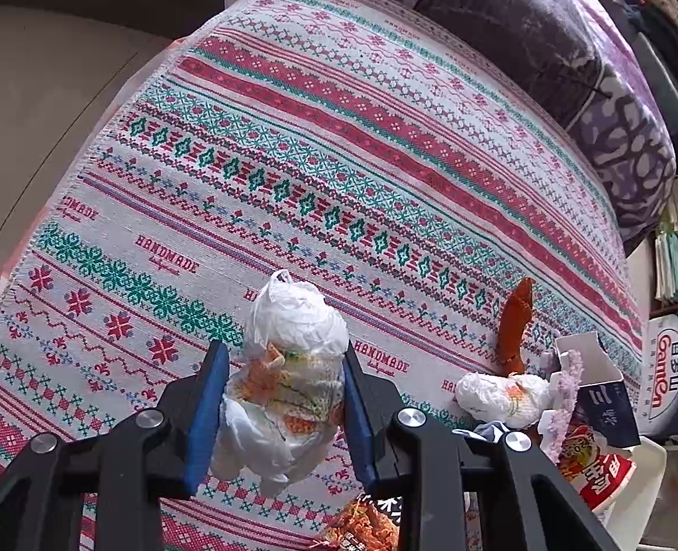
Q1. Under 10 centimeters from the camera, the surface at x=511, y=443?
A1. Yes

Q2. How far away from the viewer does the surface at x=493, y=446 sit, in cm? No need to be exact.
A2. In this image, the depth of the surface at x=493, y=446 is roughly 7 centimeters.

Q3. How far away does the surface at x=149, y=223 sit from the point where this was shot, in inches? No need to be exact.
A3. Relative to the camera, the surface at x=149, y=223 sits at a depth of 7 inches.

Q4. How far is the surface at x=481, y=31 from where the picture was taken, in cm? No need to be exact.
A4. Relative to the camera, the surface at x=481, y=31 sits at a depth of 34 centimeters.

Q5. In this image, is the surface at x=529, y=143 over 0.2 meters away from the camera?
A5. Yes

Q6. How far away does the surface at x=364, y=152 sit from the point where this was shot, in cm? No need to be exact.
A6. From where the picture was taken, the surface at x=364, y=152 is about 25 centimeters away.

